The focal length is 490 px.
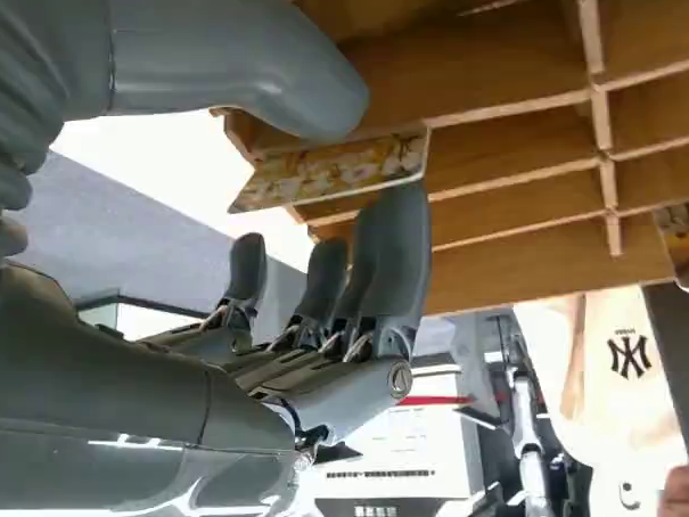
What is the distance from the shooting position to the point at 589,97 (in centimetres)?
13.1

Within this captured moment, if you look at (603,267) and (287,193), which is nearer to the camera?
(287,193)

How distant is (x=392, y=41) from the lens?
0.172m

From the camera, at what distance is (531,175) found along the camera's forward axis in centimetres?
15.9

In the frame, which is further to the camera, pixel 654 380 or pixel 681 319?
pixel 654 380

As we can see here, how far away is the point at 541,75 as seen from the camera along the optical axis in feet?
0.442

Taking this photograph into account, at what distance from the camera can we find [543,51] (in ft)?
0.461

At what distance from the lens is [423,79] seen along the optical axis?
5.98 inches

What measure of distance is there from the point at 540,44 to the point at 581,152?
36 mm

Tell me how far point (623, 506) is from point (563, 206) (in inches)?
77.63

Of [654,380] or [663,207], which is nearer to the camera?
[663,207]

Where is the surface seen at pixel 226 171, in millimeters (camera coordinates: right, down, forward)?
(-85, -63, 360)

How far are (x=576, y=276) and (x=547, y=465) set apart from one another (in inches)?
77.66

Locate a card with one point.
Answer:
(336, 167)

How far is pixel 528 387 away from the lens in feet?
6.439

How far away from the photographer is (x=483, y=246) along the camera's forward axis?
212 mm

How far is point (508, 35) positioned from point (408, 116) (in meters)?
0.044

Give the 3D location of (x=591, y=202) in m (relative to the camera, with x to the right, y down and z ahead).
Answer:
(0.087, -0.020, 0.170)
